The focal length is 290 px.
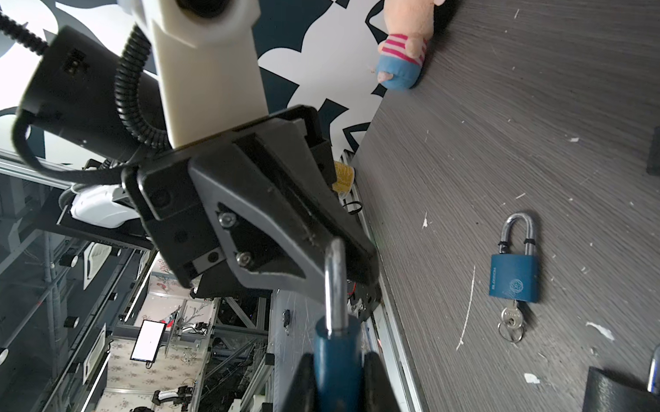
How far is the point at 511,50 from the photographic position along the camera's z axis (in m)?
0.312

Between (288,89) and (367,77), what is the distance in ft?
0.589

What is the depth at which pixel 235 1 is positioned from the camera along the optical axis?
104mm

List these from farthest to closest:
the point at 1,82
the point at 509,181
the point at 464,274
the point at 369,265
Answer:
the point at 1,82 > the point at 464,274 > the point at 509,181 > the point at 369,265

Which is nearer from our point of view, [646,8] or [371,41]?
[646,8]

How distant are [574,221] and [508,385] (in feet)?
0.430

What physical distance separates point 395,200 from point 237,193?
0.377 m

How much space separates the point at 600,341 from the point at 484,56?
0.306 metres

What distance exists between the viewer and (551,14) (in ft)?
0.908

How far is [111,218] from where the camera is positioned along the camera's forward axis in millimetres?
409

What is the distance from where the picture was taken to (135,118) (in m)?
0.158

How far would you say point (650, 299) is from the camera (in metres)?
0.167

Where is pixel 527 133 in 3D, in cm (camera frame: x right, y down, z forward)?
(18.8, -6.5, 27.0)

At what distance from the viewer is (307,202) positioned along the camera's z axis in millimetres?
112

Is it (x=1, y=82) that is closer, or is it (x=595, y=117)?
(x=595, y=117)

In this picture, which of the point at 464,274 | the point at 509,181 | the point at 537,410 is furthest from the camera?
the point at 464,274

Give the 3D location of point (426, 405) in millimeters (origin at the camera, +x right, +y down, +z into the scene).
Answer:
(100, 192, 300)

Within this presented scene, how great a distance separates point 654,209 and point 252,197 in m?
0.240

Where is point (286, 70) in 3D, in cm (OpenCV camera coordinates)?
(-9.3, -27.5, 62.6)

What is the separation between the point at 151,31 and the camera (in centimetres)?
10.7

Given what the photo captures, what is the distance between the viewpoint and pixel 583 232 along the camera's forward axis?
207 mm

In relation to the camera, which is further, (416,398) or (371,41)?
(371,41)

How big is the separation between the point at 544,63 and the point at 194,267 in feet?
1.111
